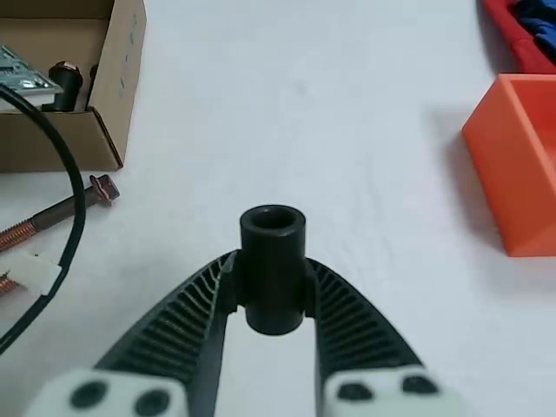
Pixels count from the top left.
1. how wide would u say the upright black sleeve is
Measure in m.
0.022
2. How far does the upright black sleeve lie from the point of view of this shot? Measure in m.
0.116
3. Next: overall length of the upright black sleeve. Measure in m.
0.044
